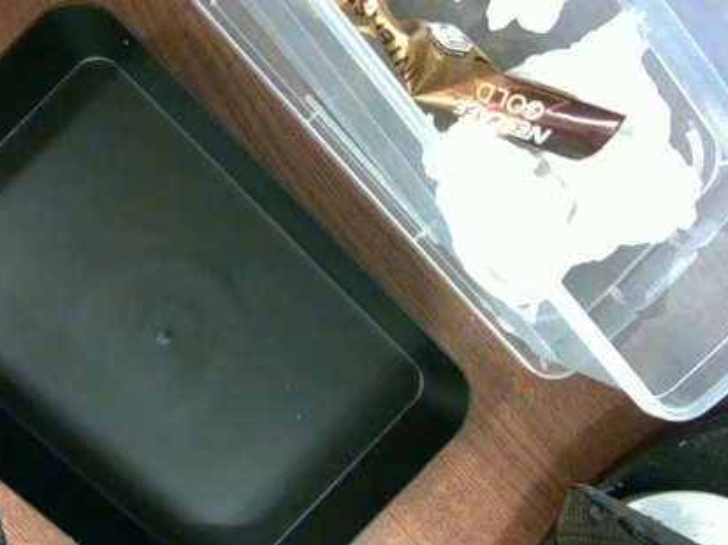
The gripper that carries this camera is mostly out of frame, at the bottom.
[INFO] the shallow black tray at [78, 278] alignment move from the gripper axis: left: 0.11 m, then down: 0.04 m
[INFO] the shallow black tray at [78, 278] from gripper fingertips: 0.23 m
